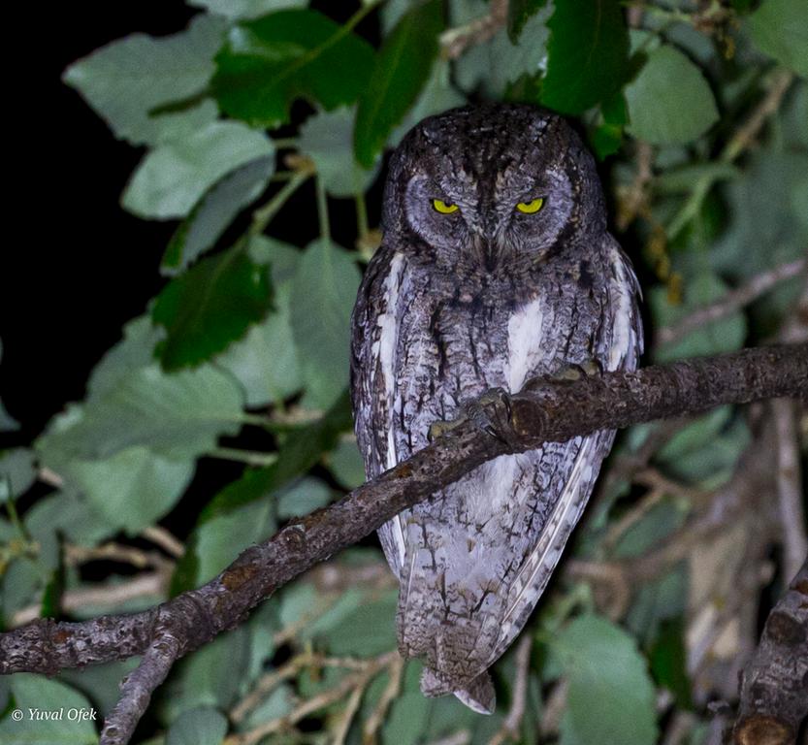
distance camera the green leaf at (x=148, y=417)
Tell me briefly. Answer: It's 53.5 cm away.
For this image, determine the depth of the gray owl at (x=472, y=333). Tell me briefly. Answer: Roughly 49.0 cm from the viewpoint.
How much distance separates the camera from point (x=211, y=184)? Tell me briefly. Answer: Point (x=211, y=184) sits about 53.9 cm away.
